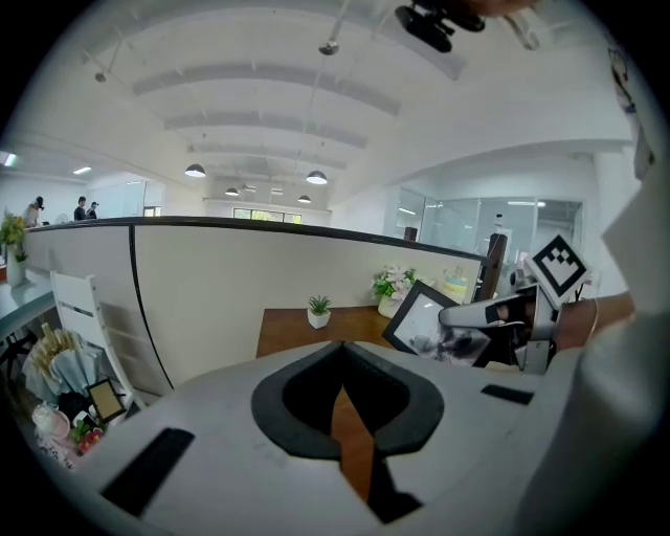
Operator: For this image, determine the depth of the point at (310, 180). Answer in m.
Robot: 3.42 m.
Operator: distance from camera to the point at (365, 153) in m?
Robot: 3.58 m.
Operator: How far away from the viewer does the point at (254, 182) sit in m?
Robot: 4.73 m.
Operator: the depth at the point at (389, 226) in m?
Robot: 3.40 m.
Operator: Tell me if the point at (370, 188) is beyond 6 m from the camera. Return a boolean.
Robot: False
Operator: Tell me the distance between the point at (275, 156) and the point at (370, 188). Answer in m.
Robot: 2.88 m.
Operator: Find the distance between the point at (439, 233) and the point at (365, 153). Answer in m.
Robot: 2.89 m.
